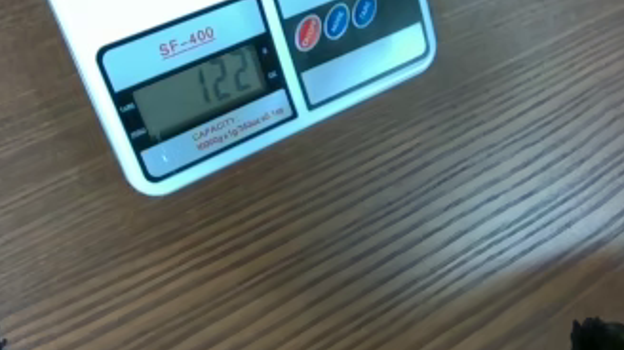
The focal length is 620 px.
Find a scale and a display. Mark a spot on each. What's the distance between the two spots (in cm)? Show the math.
Scale: at (238, 35), depth ≈ 24.4 cm
Display: at (206, 90), depth ≈ 24.3 cm
Gap in the image plane ≈ 2.5 cm
Depth gap = 24.4 - 24.3 = 0.1 cm
Straight-line distance = √(gap in the image plane² + depth gap²) = √(2.5² + 0.1²) = 2.5 cm
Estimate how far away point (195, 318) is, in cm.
26.5
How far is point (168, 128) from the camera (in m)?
0.239
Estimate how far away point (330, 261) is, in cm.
29.1
